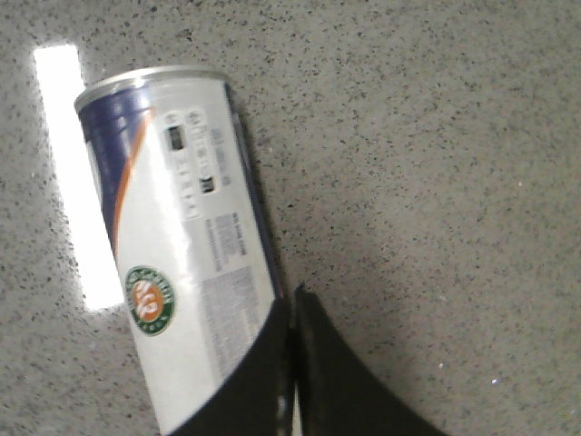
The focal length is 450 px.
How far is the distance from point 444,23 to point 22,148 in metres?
0.271

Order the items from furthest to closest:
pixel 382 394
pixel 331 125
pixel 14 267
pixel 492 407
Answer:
1. pixel 492 407
2. pixel 331 125
3. pixel 14 267
4. pixel 382 394

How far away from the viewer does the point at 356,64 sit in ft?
0.939

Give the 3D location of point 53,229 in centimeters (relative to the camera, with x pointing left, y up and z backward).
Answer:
(12.5, -1.2, -24.0)

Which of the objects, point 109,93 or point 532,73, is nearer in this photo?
point 109,93

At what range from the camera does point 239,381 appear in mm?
76

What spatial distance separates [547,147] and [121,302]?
30.0cm

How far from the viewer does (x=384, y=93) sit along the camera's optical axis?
0.950 feet

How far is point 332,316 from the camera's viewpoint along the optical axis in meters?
0.277

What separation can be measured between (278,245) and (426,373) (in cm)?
12.9

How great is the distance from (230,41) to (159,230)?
0.449 ft

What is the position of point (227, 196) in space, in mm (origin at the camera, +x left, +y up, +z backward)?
(26, 5, -193)

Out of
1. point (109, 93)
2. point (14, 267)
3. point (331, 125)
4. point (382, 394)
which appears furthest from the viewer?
point (331, 125)

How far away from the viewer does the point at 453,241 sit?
0.299 meters

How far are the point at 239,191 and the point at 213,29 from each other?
120mm

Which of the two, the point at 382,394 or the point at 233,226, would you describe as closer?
the point at 382,394

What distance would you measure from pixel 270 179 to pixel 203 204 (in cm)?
8.7

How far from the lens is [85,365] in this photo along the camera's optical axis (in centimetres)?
24.2

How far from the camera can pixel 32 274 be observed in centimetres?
23.7

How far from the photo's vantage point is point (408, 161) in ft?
0.958

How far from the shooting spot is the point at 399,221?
29.0 cm

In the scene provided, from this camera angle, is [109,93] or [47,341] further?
[47,341]

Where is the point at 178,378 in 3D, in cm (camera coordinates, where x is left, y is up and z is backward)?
(4.6, -7.1, -18.8)
